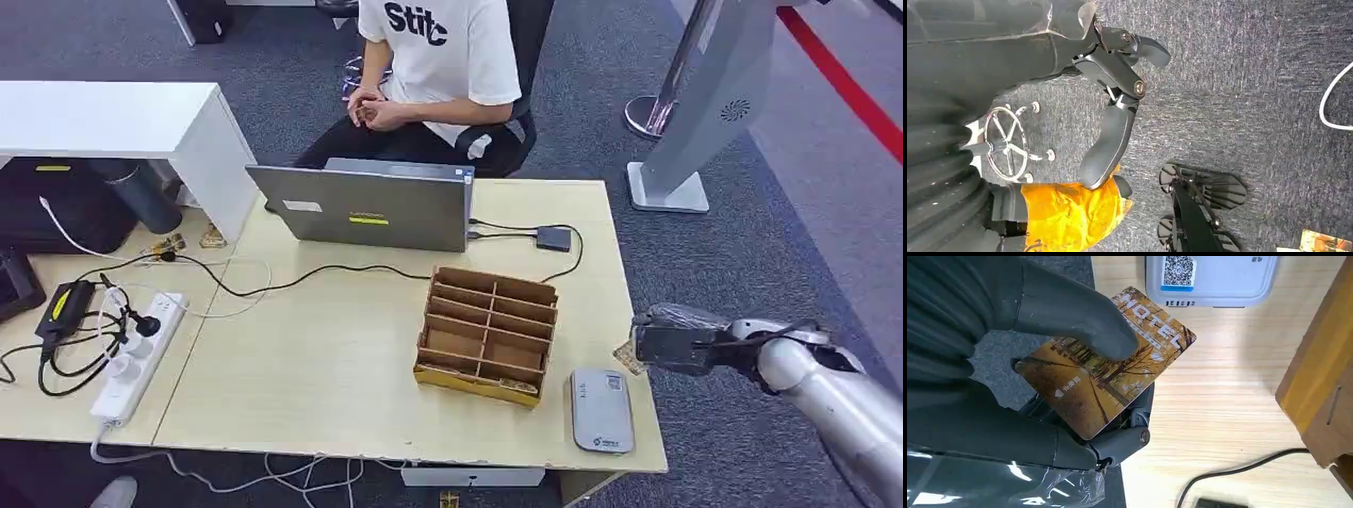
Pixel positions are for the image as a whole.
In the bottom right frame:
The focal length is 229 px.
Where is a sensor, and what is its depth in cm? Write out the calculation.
Pixel: (1210, 279)
Opposite edges: (1145, 282), (1272, 282)
Span in the image = 1272 - 1145 = 127 px
True span ≈ 8.8 cm
Depth = focal length · true span / span in the image = 229 · 8.8 / 127 = 15.9 cm
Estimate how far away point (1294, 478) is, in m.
0.277
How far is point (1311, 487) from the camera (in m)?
0.280
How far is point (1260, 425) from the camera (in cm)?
24.4
